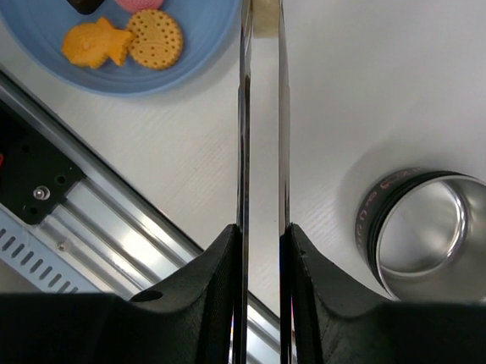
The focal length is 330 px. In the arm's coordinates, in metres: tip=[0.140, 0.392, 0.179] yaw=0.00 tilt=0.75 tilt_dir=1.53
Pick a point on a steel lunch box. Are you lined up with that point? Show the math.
Steel lunch box: at (444, 237)
Spot straight below the gripper: (257, 184)
Gap right in the image: about 0.182 m
Gap up in the image: about -0.052 m
Image right, in the arm's axes = (cos(yaw), sin(yaw)) = (cos(0.00), sin(0.00)) = (1.000, 0.000)
Image up, in the arm's axes = (-sin(yaw), cos(yaw)) = (0.000, 1.000)
Move = gap right * image right + gap up * image up = 0.182 * (1.000, 0.000) + (-0.052) * (0.000, 1.000) = (0.182, -0.052) m
Target = tip + move = (0.140, 0.392) + (0.182, -0.052) = (0.322, 0.340) m
Distance to move = sqrt(0.182^2 + (-0.052)^2) = 0.189 m
Lined up (within 0.02 m)? 0.189 >= 0.02, so no
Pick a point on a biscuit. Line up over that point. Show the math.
Biscuit: at (157, 37)
Spot straight below the gripper: (257, 184)
Gap right in the image: about -0.083 m
Gap up in the image: about 0.124 m
Image right, in the arm's axes = (cos(yaw), sin(yaw)) = (cos(0.00), sin(0.00)) = (1.000, 0.000)
Image up, in the arm's axes = (-sin(yaw), cos(yaw)) = (0.000, 1.000)
Move = gap right * image right + gap up * image up = -0.083 * (1.000, 0.000) + 0.124 * (0.000, 1.000) = (-0.083, 0.124) m
Target = tip + move = (0.140, 0.392) + (-0.083, 0.124) = (0.057, 0.516) m
Distance to move = sqrt((-0.083)^2 + 0.124^2) = 0.149 m
Already lined up (within 0.02 m)? 0.149 >= 0.02, so no
